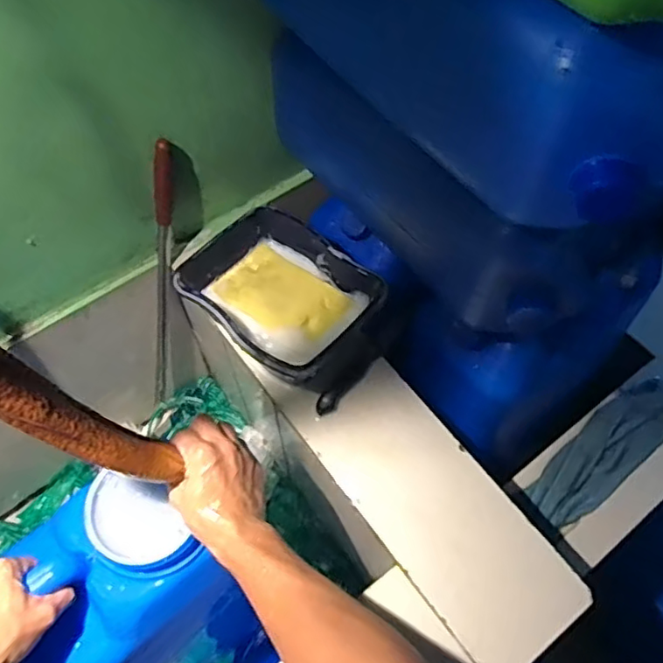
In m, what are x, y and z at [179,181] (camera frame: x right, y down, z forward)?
(-0.180, -0.178, 0.705)

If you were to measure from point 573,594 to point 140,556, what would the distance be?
0.408 meters

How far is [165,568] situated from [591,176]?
0.486 m

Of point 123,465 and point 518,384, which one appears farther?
point 518,384

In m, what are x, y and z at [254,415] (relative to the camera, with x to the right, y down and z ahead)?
(-0.132, 0.146, 1.025)

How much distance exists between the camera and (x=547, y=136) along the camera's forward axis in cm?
39.1

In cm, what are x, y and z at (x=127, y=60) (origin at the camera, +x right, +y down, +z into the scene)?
(-19.7, -26.1, 57.3)

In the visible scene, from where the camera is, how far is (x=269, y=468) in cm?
98.8

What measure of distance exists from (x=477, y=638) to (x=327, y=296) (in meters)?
0.382

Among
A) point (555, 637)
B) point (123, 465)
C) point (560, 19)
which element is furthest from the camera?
point (555, 637)

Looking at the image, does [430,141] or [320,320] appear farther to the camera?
[320,320]

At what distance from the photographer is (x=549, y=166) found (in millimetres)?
402

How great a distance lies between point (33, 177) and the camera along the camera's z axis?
61.2 cm

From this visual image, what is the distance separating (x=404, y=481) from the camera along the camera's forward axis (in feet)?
2.066

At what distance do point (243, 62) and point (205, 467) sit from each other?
0.432 meters

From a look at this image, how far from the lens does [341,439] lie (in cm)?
65.0

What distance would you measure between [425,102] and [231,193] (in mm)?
379

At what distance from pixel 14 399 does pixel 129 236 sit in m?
0.401

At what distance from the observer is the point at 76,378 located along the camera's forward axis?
35.81 inches

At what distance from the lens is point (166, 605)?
1.853 feet

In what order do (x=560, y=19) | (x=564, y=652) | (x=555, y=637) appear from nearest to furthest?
(x=560, y=19) → (x=555, y=637) → (x=564, y=652)

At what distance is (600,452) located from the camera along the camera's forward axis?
2.642 ft

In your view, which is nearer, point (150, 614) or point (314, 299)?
point (150, 614)
